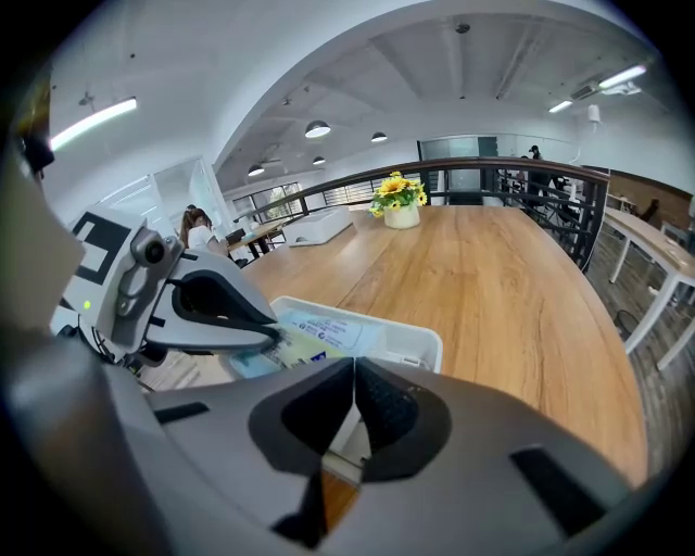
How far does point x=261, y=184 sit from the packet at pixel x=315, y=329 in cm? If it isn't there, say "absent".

611.0

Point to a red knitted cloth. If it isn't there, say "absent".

absent

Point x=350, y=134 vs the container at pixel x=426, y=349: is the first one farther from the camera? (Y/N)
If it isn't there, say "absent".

Y

